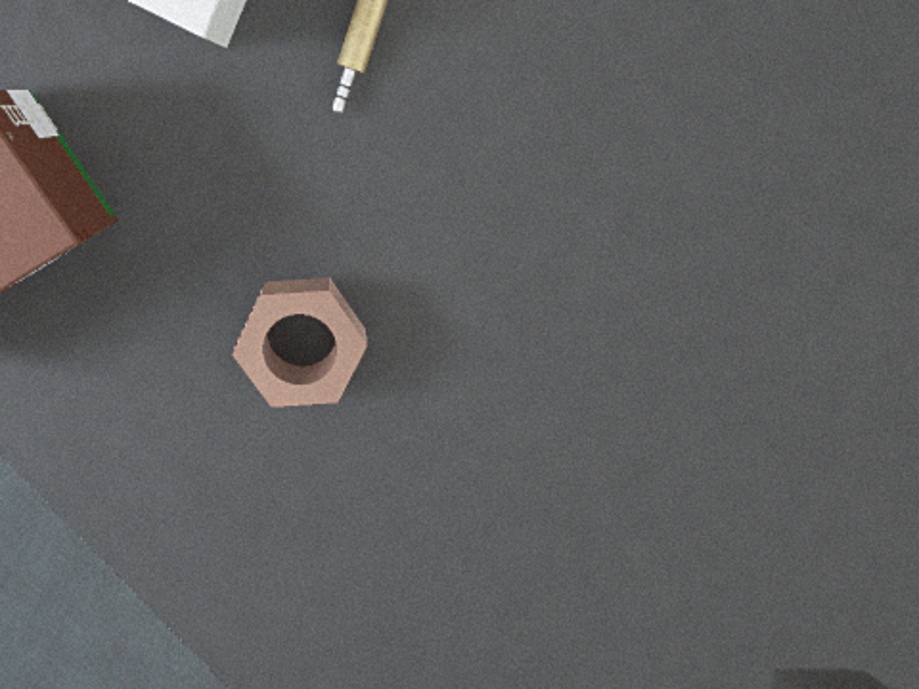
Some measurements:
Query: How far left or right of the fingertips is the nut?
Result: Left: 2 centimetres
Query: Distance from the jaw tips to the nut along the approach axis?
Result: Around 20 centimetres
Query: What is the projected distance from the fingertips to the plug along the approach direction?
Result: Around 20 centimetres
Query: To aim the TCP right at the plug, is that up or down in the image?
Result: Up
